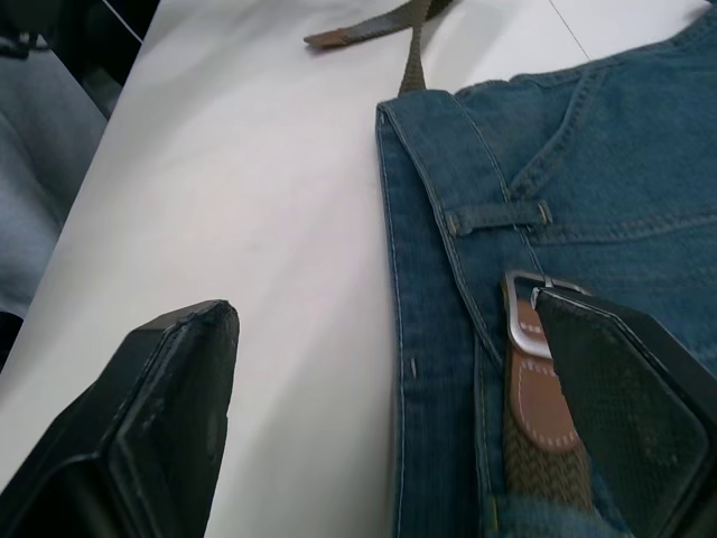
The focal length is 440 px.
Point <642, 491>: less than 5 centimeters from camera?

no

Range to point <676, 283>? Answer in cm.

20.1 centimeters

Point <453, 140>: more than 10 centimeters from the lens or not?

yes

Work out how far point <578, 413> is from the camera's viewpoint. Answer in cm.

8.4 centimeters

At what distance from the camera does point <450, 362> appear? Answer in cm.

17.8 centimeters

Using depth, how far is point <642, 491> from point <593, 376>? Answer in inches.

0.7 inches

